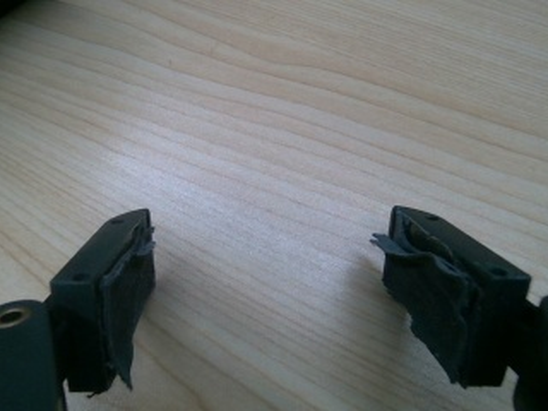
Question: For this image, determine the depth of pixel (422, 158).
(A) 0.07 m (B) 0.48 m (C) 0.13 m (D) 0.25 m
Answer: C

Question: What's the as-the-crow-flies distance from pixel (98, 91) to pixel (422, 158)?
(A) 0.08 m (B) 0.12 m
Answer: B

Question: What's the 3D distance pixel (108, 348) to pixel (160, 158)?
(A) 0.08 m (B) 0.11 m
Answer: A

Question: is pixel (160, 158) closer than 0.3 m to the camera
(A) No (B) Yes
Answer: B

